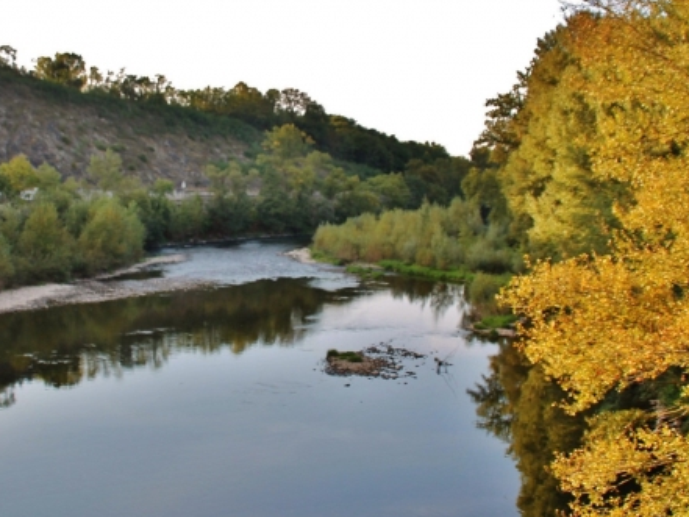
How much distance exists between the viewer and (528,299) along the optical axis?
1163cm

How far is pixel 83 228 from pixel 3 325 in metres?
16.7

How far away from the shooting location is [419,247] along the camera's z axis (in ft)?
163

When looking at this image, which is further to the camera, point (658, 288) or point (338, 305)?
point (338, 305)

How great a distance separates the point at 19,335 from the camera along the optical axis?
2808 cm

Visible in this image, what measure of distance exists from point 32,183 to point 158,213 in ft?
31.1

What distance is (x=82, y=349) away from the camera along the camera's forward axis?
2589cm

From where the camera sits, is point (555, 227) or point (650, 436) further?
point (555, 227)

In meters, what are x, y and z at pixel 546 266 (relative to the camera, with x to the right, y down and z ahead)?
(2.62, 0.10, 10.86)

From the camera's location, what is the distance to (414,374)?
78.5 ft

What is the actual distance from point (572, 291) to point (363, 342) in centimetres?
1745

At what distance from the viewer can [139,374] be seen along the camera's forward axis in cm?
2302

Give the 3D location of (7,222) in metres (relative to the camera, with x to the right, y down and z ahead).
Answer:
(-17.43, -1.85, 41.01)

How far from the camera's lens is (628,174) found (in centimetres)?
1246

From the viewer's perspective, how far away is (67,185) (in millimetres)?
57941

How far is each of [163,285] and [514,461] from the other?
26.9 meters

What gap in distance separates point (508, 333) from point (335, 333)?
6.34 meters

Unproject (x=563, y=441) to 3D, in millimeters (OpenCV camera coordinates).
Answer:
(4703, 3943, 18086)

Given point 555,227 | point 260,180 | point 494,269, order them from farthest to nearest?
point 260,180, point 494,269, point 555,227

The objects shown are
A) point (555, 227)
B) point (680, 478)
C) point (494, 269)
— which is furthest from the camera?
point (494, 269)

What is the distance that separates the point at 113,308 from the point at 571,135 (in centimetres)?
1938

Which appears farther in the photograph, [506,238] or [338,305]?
[506,238]

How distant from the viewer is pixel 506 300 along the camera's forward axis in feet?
38.4
